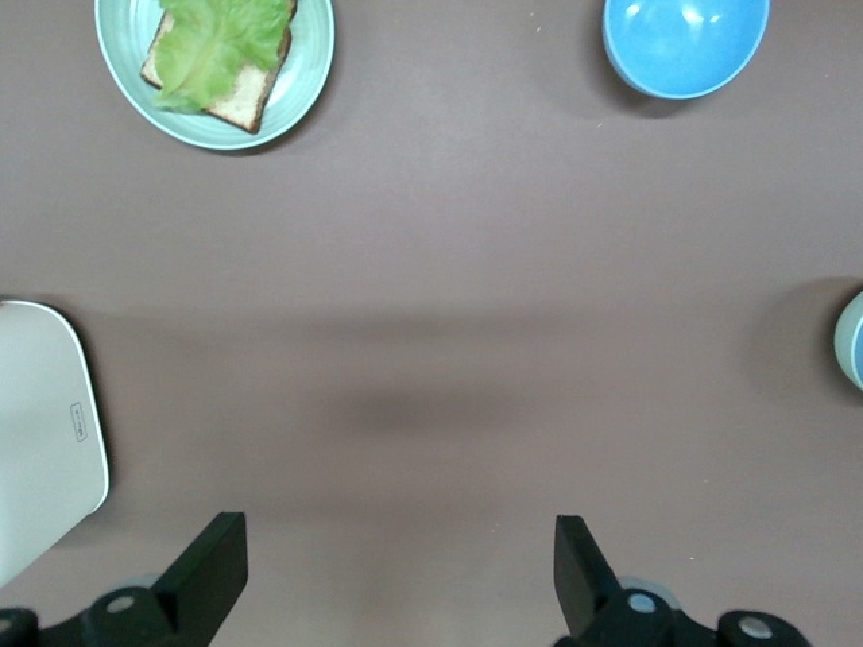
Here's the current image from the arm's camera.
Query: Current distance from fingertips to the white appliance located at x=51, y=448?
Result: 44.5 cm.
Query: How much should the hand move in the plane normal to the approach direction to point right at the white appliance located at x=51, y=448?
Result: Left: 33.1 cm, down: 6.9 cm.
